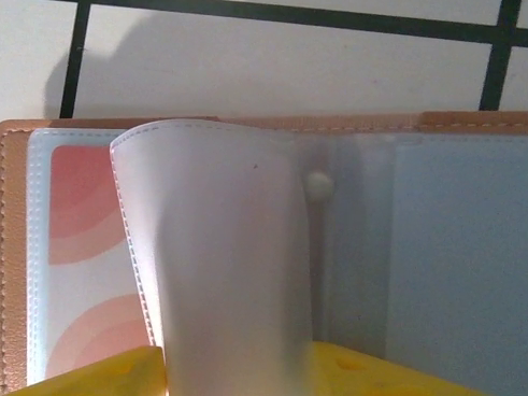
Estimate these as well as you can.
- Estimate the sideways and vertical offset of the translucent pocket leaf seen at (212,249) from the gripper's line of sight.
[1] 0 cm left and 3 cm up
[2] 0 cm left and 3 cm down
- 1
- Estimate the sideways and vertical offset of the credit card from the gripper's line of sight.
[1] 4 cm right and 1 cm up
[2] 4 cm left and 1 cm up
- 2
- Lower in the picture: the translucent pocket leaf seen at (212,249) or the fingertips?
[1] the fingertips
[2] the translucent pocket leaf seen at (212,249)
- 1
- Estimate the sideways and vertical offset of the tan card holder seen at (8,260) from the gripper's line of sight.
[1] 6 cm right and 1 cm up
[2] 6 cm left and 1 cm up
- 2
